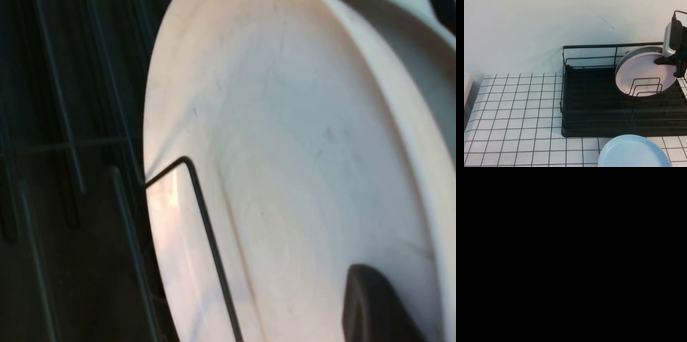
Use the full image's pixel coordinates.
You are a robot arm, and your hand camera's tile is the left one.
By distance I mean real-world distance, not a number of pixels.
1. Let me check the distance from the point at [21, 325] to the point at [36, 320].
0.007 metres.
2. What distance separates the point at [96, 266] from the camera?
(1) 0.109 metres
(2) 0.234 metres
(2)
3. So how far away from us is the point at [36, 320] in this picture?
(1) 0.218 metres
(2) 0.446 metres
(3) 0.152 metres
(4) 0.312 metres
(1)
4. What's the extra depth of the point at [110, 194] beyond the point at [21, 325]?
(1) 0.103 metres
(2) 0.071 metres
(3) 0.033 metres
(4) 0.049 metres
(3)
5. Say how far the point at [25, 304] is from the point at [96, 266].
(1) 0.074 metres
(2) 0.038 metres
(2)
6. Quick one: depth of the point at [25, 304]?
(1) 0.217 metres
(2) 0.476 metres
(1)
7. Depth estimate for the point at [101, 329], please.
(1) 0.228 metres
(2) 0.457 metres
(3) 0.113 metres
(4) 0.057 metres
(1)
